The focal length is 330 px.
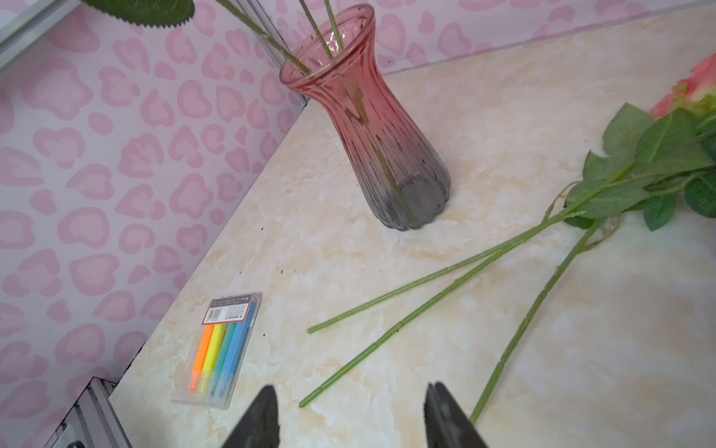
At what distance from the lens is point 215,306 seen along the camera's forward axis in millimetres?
491

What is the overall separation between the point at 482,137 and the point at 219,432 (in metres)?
0.47

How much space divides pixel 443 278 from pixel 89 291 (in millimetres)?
612

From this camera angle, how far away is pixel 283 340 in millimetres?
411

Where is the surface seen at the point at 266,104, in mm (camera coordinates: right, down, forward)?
(-225, -274, 781)

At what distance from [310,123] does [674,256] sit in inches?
23.96

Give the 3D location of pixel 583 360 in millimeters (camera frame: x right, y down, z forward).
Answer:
(170, 96, 252)

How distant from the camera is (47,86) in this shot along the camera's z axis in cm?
49.6

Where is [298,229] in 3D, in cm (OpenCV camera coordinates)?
(-9.7, 0.7, 52.0)

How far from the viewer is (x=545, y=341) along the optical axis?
27.2 cm

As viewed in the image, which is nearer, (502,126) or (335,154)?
(502,126)

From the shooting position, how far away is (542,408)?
9.82 inches

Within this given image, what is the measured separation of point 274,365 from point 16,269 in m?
0.46

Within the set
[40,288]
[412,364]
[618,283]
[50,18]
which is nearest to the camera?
[618,283]

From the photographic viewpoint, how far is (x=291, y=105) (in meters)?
0.84

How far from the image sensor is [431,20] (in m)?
0.56

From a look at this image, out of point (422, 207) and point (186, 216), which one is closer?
point (422, 207)

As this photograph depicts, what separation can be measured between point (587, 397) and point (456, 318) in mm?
109

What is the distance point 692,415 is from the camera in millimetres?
211

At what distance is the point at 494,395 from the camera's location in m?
0.27

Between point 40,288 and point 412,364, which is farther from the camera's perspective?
point 40,288

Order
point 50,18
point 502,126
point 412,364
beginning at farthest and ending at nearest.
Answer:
point 50,18, point 502,126, point 412,364

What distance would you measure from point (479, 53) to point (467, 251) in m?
0.38
